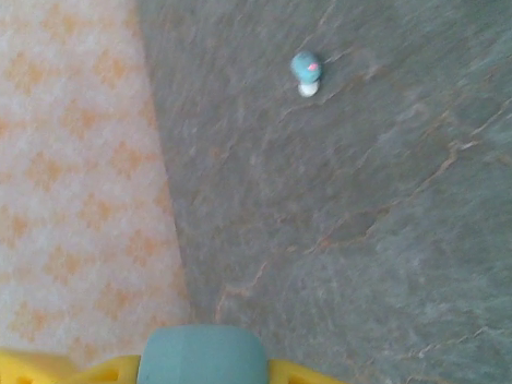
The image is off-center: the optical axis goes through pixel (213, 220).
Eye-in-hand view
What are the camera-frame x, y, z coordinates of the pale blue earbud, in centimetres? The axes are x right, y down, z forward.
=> 6.0, -9.8, 27.3
